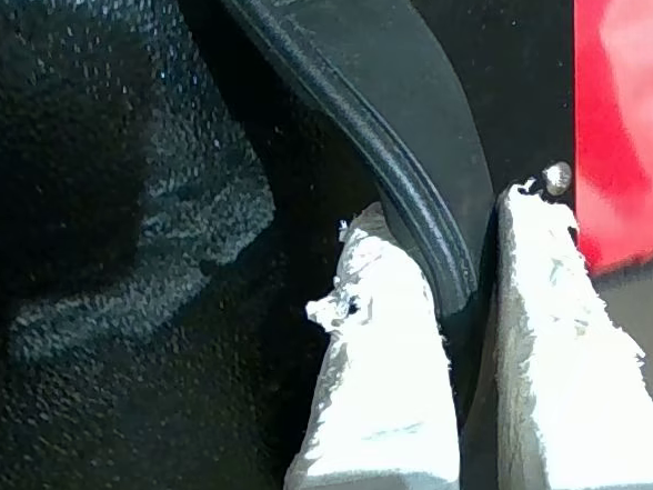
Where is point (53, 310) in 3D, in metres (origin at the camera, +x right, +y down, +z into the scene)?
(-0.045, 0.011, 0.124)

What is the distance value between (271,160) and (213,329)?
1.33 inches

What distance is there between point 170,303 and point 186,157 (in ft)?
0.088

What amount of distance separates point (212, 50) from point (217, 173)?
21mm

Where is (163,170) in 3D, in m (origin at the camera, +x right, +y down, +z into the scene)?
(-0.027, -0.013, 0.127)

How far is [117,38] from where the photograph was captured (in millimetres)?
117

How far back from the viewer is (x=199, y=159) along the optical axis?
0.129 metres

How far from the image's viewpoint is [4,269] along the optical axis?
11.9cm

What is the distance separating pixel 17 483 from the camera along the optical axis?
0.427 ft

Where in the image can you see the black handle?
[363, 76]

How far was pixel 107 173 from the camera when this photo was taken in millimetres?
122

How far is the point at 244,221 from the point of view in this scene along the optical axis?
0.448ft

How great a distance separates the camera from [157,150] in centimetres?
12.5

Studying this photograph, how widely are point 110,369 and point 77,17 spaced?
0.195 feet

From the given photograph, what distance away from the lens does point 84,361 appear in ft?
0.423
